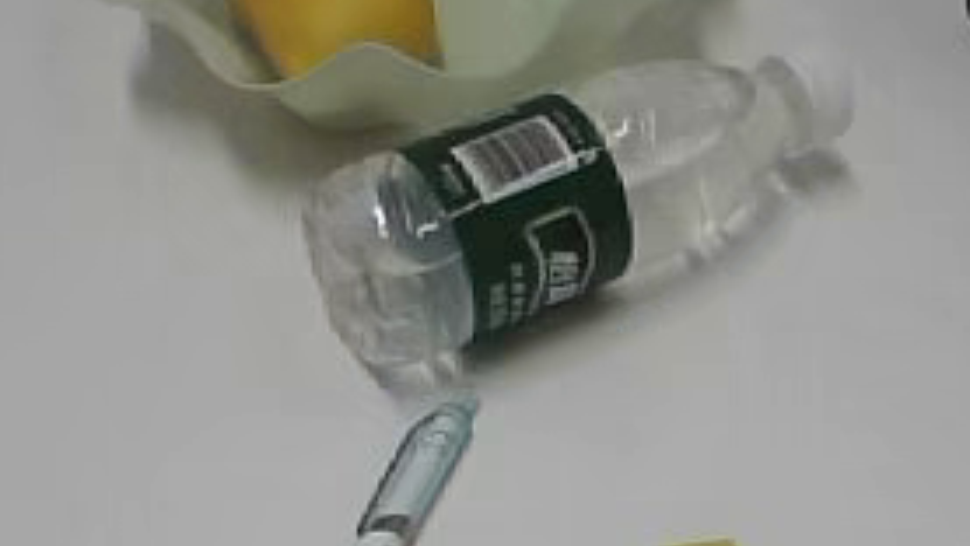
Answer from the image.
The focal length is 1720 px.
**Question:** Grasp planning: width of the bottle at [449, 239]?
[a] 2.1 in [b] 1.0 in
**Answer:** [a] 2.1 in

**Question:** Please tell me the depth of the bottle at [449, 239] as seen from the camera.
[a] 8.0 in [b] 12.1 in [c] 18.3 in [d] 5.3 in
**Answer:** [c] 18.3 in

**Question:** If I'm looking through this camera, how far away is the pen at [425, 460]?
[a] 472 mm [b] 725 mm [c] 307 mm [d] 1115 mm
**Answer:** [a] 472 mm

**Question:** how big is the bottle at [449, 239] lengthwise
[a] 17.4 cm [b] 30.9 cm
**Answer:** [a] 17.4 cm

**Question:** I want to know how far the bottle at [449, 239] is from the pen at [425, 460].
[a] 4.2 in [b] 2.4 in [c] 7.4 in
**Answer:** [b] 2.4 in

